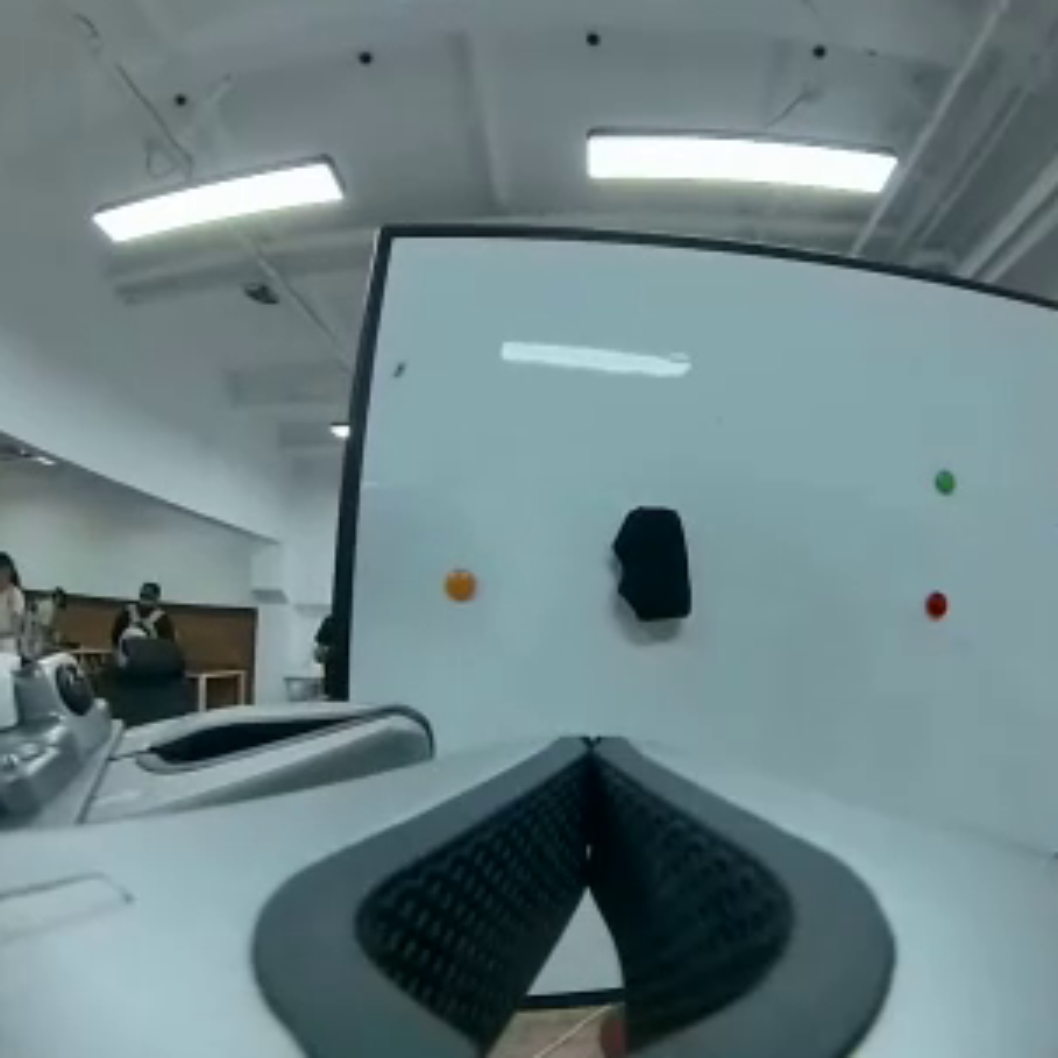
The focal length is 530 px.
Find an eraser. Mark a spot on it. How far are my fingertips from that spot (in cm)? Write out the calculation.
Where the fingertips would meet: at (558, 726), depth ≈ 10.7 cm
Eraser: at (654, 563), depth ≈ 51.3 cm
Ahead = object depth - fingertip depth = 51.3 - 10.7 = 40.6 cm
Right of the fingertips ≈ 6.9 cm
Down from the fingertips ≈ 3.2 cm
Distance = sqrt(ahead^2 + right^2 + down^2) = sqrt(40.6^2 + 6.9^2 + 3.2^2) = 41.3 cm
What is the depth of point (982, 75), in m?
1.73
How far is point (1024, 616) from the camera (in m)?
0.58
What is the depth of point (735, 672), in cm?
52.3
